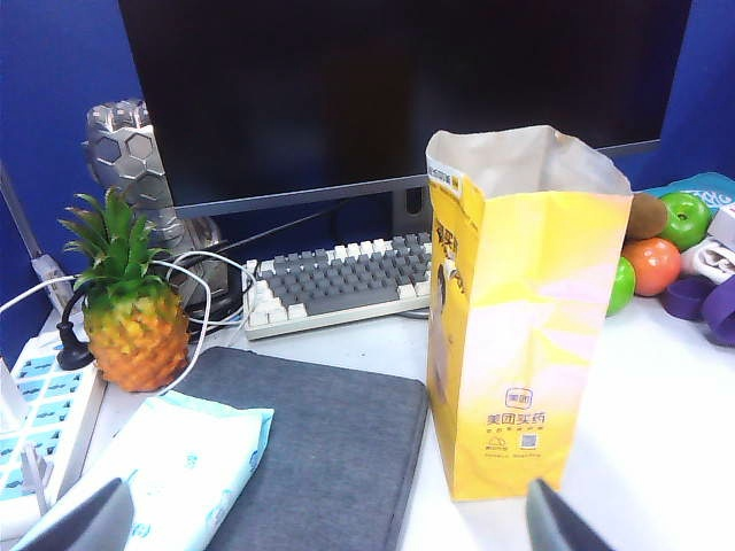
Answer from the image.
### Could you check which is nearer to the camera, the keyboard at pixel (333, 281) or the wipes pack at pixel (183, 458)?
the wipes pack

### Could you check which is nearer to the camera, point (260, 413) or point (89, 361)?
point (260, 413)

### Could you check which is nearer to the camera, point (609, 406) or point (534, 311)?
point (534, 311)

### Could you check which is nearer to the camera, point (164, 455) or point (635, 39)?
point (164, 455)

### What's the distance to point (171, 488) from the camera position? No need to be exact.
40 centimetres

